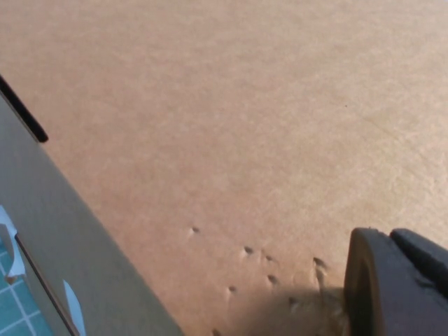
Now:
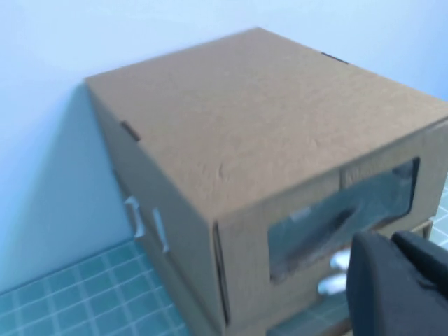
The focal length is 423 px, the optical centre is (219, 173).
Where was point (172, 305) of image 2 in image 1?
out of view
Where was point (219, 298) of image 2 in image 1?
out of view
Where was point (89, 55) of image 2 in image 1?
out of view
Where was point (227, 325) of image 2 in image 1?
out of view
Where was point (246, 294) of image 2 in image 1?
out of view
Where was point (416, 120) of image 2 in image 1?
out of view
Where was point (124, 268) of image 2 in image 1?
out of view
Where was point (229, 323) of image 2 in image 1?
out of view
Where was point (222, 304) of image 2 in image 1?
out of view
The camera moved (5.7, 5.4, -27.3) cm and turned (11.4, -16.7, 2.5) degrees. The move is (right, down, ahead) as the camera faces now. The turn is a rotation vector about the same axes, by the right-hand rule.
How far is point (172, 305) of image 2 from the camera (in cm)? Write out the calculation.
Same point in image 1: out of view, so can't triangulate
Estimated depth ≈ 59.2 cm
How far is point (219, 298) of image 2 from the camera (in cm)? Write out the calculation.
Same point in image 1: out of view, so can't triangulate
Estimated depth ≈ 37.4 cm
